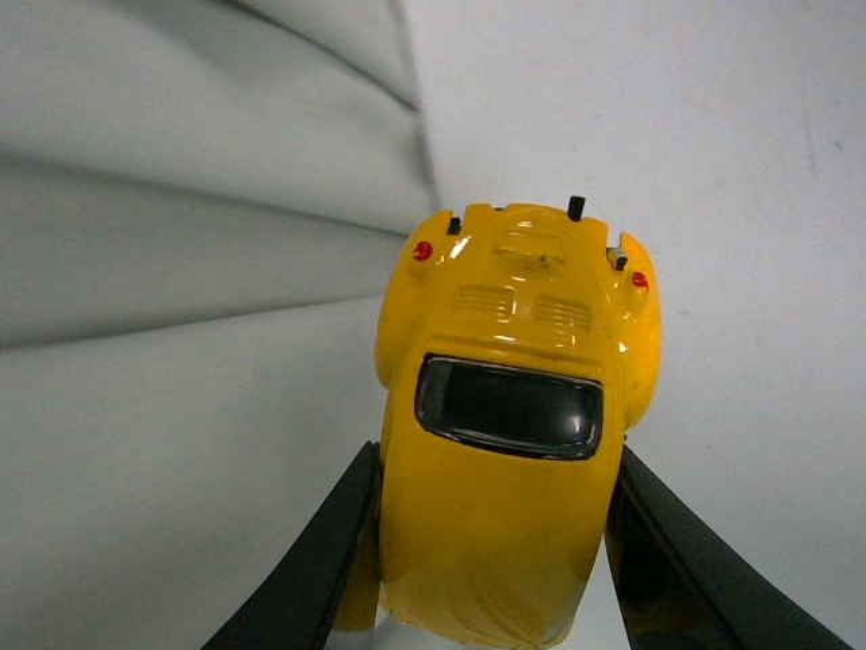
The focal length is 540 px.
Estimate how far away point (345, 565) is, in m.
0.069
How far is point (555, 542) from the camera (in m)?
0.079
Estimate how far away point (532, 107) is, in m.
0.266
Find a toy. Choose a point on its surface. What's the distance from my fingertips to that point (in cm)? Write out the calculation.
Where the fingertips would meet: at (479, 446), depth: about 10.2 cm
Toy: at (518, 339), depth: about 8.2 cm
Forward = object depth - fingertip depth = 8.2 - 10.2 = -2.0 cm
Right of the fingertips: about 0.4 cm
Down from the fingertips: about -2.0 cm
Straight-line distance = sqrt(forward^2 + right^2 + down^2) = sqrt((-2.0)^2 + 0.4^2 + (-2.0)^2) = 2.9 cm
